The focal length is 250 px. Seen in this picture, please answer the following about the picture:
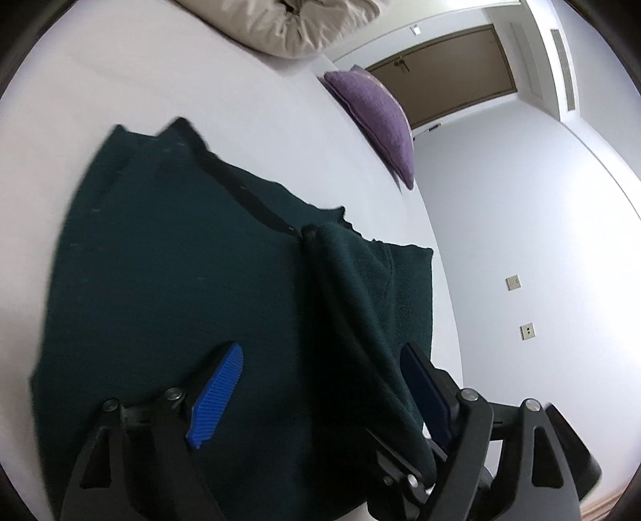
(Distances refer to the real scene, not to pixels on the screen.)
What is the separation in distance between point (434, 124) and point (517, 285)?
1871mm

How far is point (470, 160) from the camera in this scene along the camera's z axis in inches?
73.48

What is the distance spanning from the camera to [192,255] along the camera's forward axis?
0.13m

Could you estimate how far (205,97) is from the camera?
17.5cm

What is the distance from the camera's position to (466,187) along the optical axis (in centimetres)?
185.5

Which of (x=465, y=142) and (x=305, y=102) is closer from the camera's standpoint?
(x=305, y=102)

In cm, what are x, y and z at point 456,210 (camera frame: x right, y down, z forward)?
(117.7, -58.5, 188.8)

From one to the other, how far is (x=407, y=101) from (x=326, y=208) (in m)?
2.49

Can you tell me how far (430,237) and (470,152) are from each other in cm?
180.9

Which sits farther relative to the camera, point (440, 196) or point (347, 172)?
point (440, 196)

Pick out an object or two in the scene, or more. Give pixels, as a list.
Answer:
- bed [120, 72]

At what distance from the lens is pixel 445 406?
6.8 cm

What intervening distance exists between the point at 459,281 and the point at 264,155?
1.94 m

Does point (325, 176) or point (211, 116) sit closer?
point (211, 116)

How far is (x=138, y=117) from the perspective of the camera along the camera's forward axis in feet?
0.38

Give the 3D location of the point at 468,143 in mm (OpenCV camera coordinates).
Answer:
(1465, -1332, 1889)

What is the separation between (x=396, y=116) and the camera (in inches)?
22.73

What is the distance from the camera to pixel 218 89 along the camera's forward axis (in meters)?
0.19
